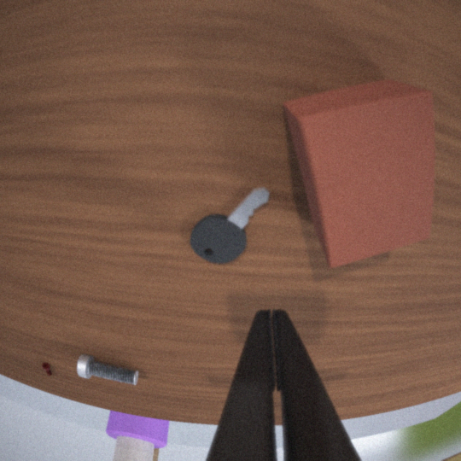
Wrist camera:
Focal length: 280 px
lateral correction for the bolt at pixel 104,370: Left.
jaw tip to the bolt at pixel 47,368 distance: 9.2 in.
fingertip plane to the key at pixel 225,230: 1.0 in.
